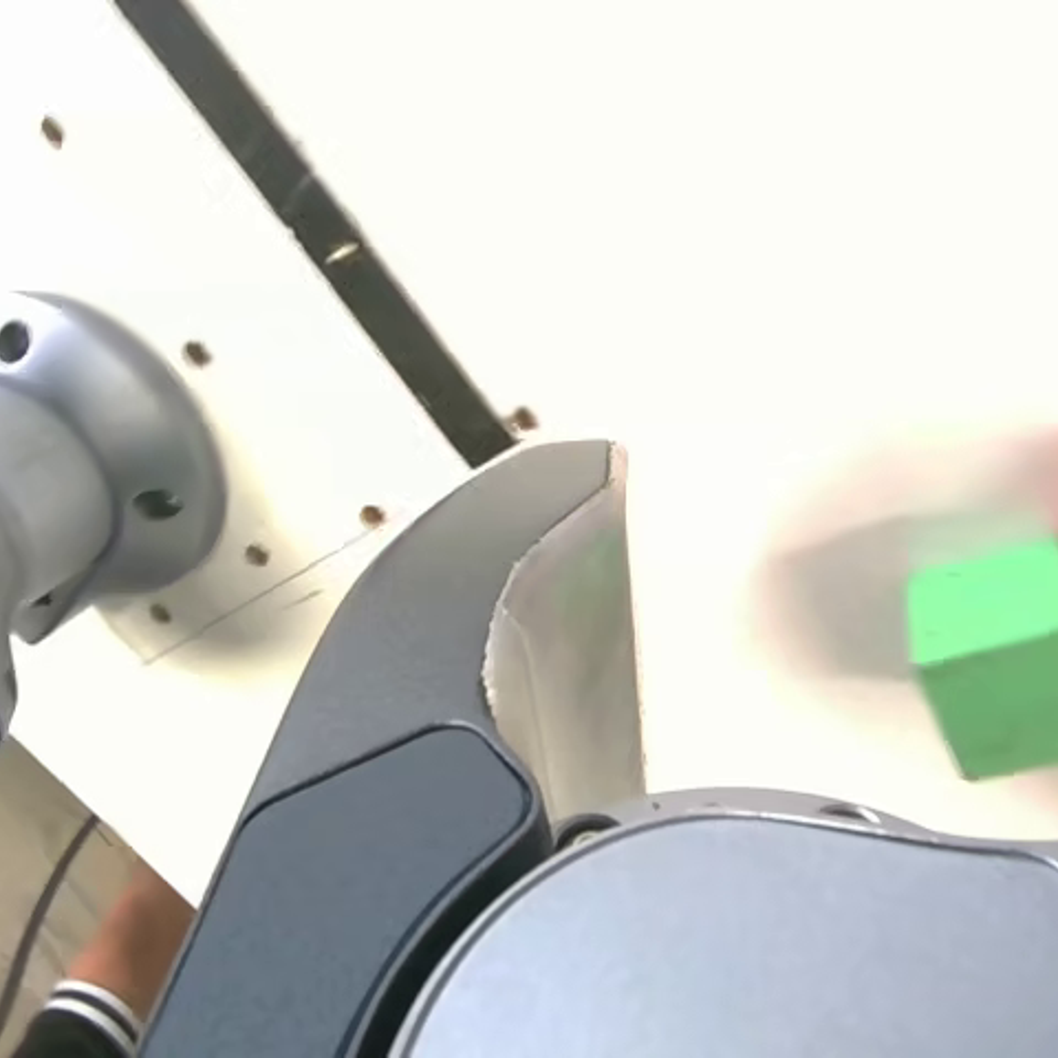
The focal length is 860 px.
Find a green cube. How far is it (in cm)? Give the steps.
Pixel: (1015, 671)
Edge pixels: (977, 555), (1044, 763)
Apparent size = √((1044 − 977)² + (763 − 555)²) = 219 px
True size ≈ 5.4 cm
Distance = focal length × true size ÷ apparent size = 860 × 5.4 ÷ 219 = 21.2 cm
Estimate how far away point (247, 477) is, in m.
0.274
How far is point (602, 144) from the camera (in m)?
0.200
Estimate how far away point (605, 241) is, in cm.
21.1
